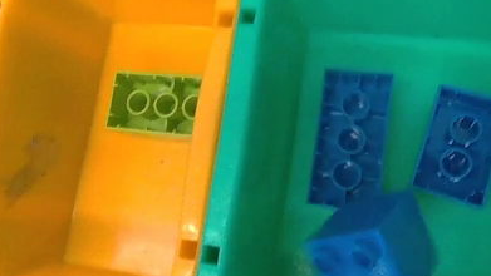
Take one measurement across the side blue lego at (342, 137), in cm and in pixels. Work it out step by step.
True span ≈ 2.9 cm
Endpoints: (318, 135), (383, 142)
Apparent span = √((383 - 318)² + (142 - 135)²) = 65 px
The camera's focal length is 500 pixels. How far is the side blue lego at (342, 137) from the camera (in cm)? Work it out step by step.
Depth = focal length · true span / apparent span = 500 · 2.9 / 65 = 22.3 cm
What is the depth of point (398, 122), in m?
0.241
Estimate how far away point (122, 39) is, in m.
0.290
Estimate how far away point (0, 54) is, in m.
0.220
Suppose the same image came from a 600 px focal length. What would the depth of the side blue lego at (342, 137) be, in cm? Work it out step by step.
Depth = focal length · true span / apparent span = 600 · 2.9 / 65 = 26.8 cm
